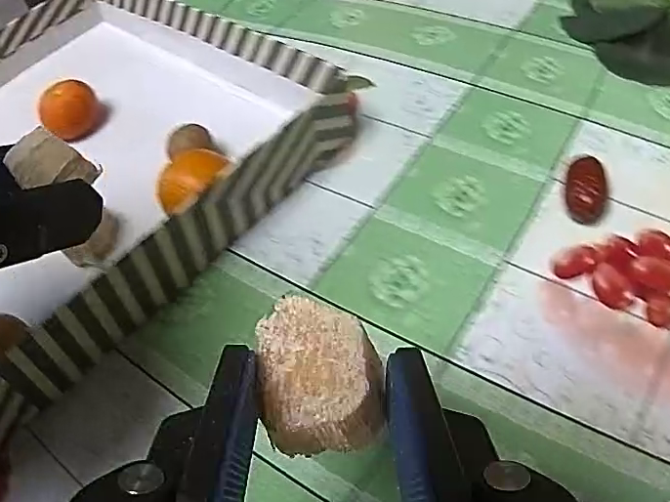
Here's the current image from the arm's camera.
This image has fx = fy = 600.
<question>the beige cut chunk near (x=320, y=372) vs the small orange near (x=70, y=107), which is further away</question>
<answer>the small orange</answer>
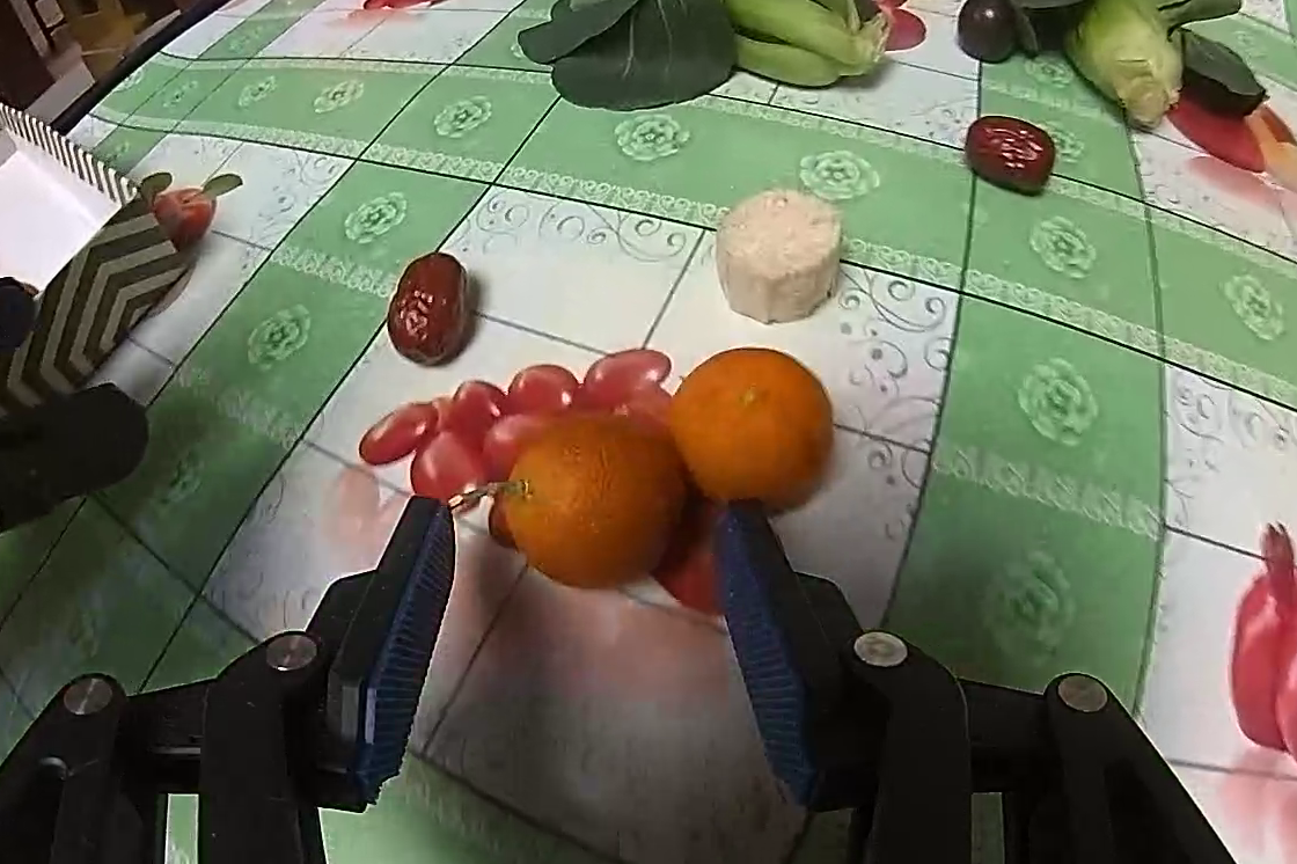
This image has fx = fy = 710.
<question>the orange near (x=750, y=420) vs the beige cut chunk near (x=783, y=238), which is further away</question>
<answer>the beige cut chunk</answer>
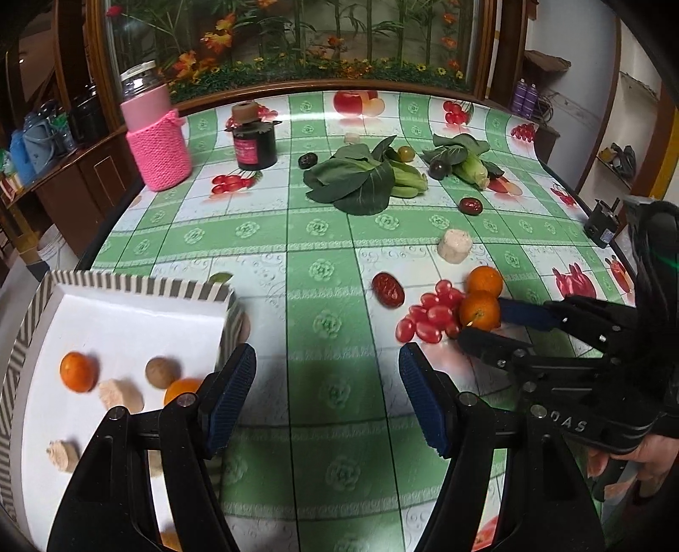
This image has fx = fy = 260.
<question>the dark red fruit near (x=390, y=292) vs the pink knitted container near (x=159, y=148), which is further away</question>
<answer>the pink knitted container</answer>
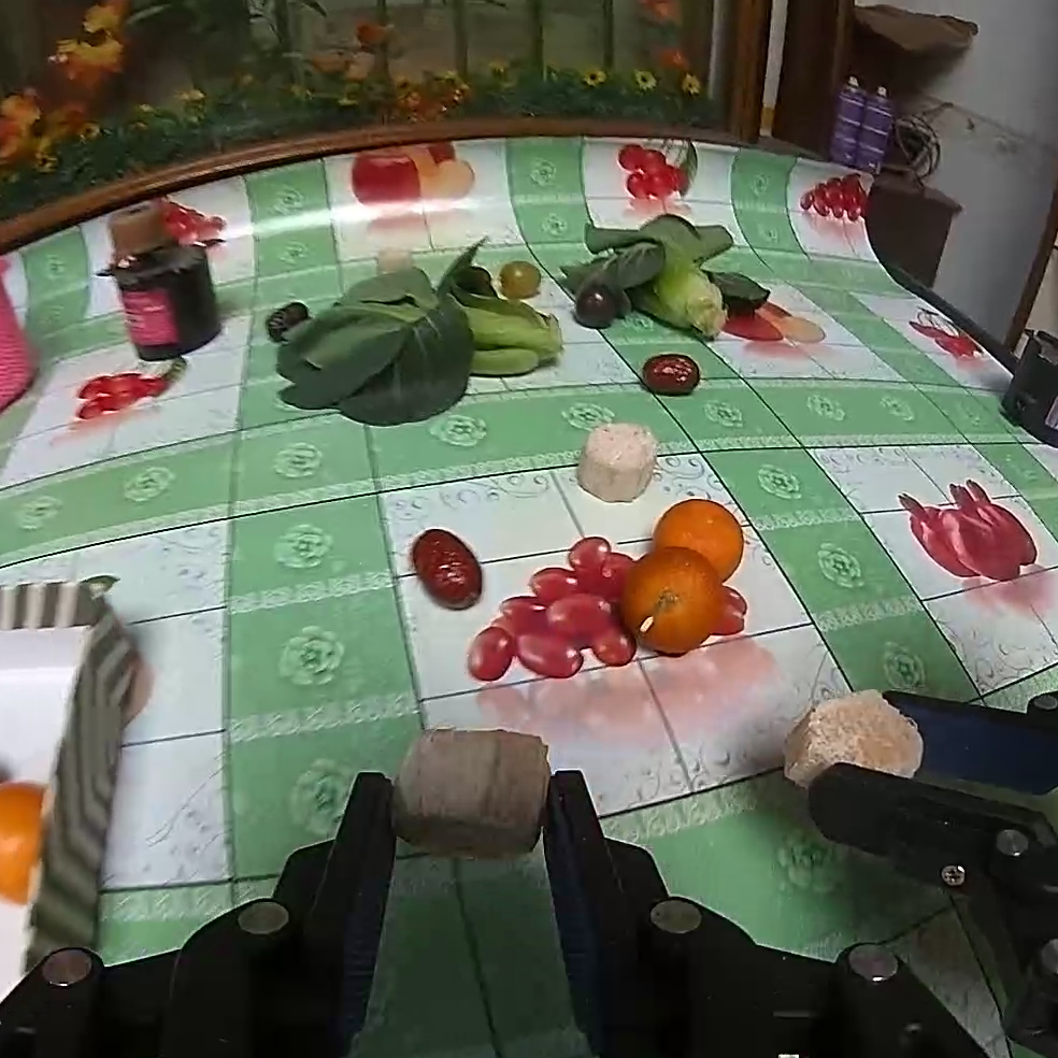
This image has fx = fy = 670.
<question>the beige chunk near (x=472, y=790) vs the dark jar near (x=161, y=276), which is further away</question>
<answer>the dark jar</answer>
